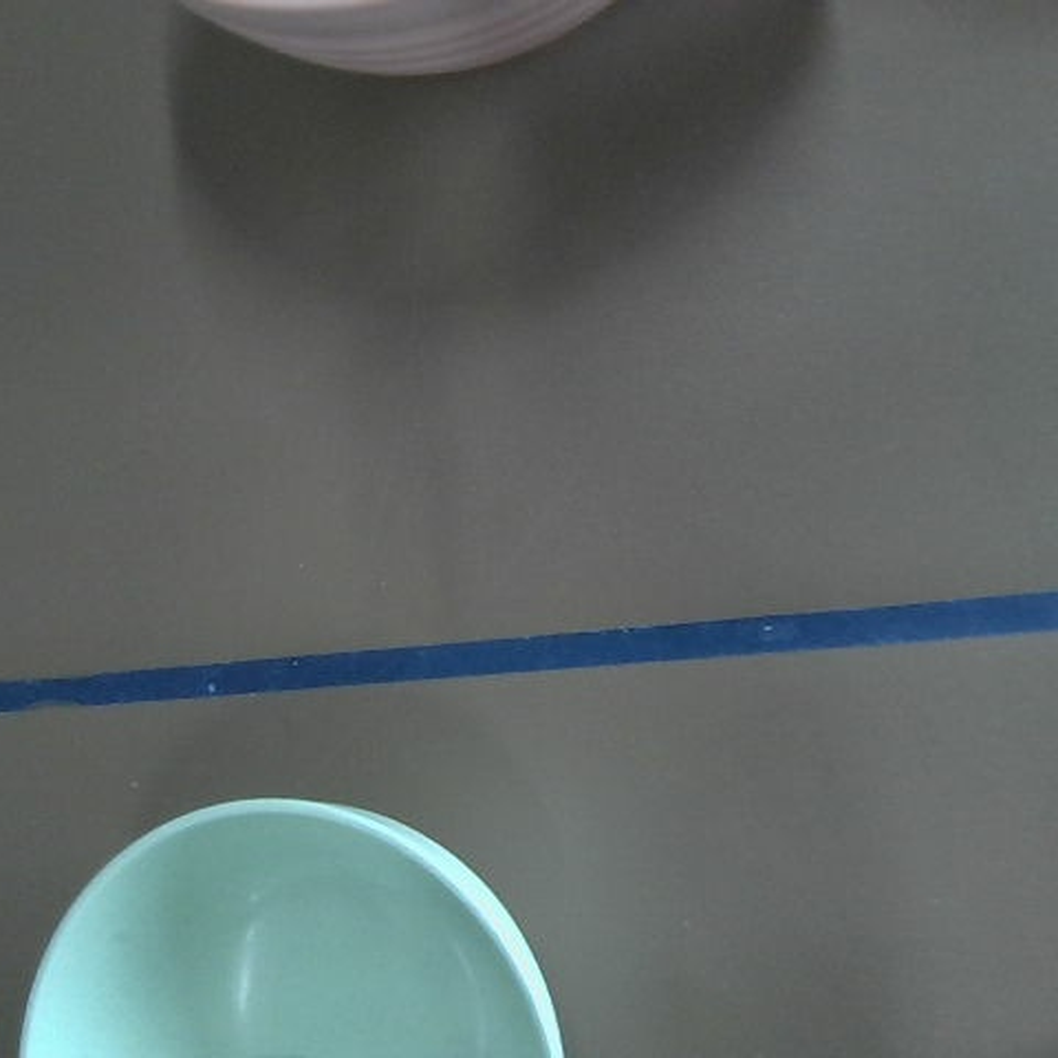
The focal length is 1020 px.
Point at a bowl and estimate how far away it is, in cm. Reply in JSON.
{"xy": [261, 926], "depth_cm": 29.7}
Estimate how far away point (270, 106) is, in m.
0.324
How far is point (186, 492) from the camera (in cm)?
32.0
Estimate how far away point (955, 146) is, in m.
0.278
